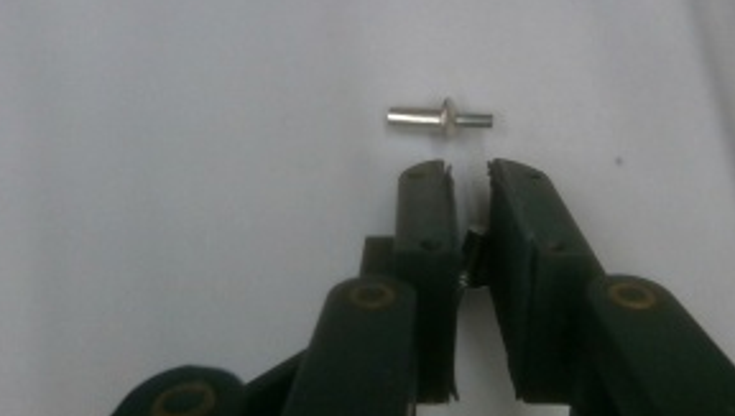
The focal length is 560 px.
Q1. Depth reading at pixel (259, 302), in inches?
A1. 4.6 inches from the camera.

Q2. From the viewpoint of this shot, is the white worktop at (156, 118) under 10 inches away?
A2. yes

